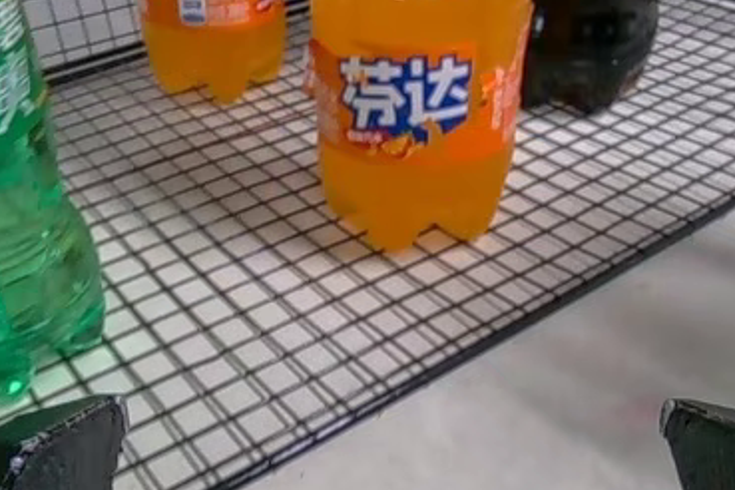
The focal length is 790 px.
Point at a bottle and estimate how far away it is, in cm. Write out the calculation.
Location: (415, 58)
Opposite edges: (311, 65), (522, 65)
Apparent span = 522 - 311 = 211 px
Actual span ≈ 6.0 cm
Depth = focal length * actual span / apparent span = 790 * 6.0 / 211 = 22.5 cm
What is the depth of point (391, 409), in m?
0.201
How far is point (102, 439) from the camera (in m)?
0.096
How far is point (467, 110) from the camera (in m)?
0.219
